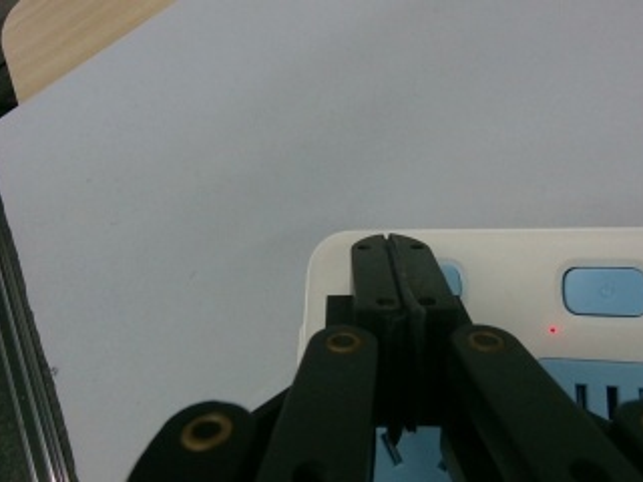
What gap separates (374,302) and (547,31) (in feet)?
0.416

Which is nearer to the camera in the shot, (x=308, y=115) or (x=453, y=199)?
(x=453, y=199)

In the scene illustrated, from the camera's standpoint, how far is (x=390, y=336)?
3.01 inches

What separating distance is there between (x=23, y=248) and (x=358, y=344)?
0.600ft

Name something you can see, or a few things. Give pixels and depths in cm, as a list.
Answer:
- blue switch button (607, 292): 9.7 cm

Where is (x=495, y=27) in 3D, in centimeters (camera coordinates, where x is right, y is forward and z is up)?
(6.2, 15.1, 7.6)

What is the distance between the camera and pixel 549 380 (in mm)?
60

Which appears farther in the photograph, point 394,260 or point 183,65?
point 183,65

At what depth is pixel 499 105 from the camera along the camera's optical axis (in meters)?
0.144

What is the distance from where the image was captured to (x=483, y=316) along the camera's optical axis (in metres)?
0.104

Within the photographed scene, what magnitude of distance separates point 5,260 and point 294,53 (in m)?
1.239

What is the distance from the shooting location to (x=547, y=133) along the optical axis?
0.137 metres

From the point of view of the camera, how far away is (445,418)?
7.6cm

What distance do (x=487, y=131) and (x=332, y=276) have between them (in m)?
0.078

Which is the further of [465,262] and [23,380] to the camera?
[23,380]

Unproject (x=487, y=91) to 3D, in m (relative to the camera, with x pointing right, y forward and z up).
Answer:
(0.057, 0.147, 0.052)

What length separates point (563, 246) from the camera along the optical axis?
0.334 feet

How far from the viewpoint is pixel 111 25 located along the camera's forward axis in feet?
0.797
